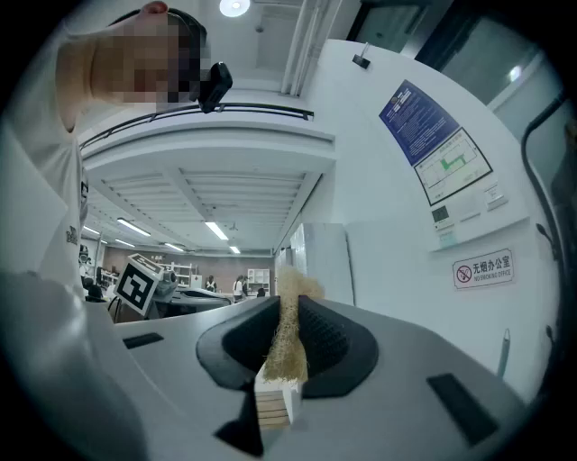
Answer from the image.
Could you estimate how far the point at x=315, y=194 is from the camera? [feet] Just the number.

5.9

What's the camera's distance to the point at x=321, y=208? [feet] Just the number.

5.2

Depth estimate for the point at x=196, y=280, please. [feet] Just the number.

15.8

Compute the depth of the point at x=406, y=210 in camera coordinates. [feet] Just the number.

1.9

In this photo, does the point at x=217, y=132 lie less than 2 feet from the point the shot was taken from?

Nope

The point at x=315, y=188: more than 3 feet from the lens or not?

Yep

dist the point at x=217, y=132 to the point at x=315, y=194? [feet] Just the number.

4.5

